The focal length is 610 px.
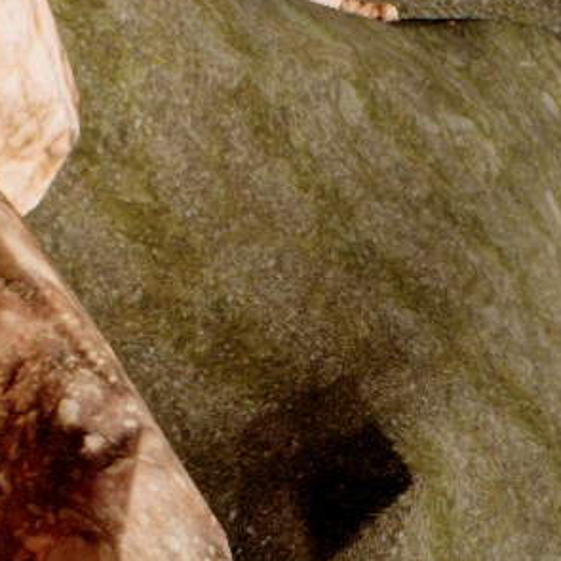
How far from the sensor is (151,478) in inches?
223

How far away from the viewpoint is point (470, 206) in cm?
1399

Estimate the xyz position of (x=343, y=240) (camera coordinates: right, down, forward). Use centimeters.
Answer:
(118, -63, 1119)

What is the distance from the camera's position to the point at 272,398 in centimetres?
814

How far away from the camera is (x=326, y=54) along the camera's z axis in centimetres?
1410

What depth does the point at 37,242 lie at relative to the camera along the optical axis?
7.98 metres

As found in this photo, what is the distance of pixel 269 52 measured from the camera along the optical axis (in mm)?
13061

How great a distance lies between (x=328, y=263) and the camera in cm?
1063

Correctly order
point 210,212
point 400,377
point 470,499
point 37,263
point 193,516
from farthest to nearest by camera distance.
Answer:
point 210,212, point 400,377, point 470,499, point 37,263, point 193,516

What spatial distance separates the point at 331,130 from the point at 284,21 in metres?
2.93

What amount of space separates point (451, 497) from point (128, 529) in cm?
431

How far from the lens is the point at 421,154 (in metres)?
14.1

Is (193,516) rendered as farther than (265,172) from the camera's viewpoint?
No

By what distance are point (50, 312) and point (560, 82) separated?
24.1m

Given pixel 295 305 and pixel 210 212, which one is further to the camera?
pixel 210 212

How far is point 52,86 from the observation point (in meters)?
8.52

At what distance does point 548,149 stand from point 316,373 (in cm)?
1474

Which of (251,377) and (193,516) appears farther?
(251,377)

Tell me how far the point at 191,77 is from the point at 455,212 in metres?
5.98

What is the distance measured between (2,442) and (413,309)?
6.79 m

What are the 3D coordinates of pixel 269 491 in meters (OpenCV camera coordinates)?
(-0.13, 2.48, 6.85)

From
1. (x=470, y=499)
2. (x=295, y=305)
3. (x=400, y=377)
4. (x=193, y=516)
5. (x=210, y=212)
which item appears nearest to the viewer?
(x=193, y=516)

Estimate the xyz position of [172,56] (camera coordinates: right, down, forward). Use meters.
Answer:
(-1.68, -3.52, 11.24)
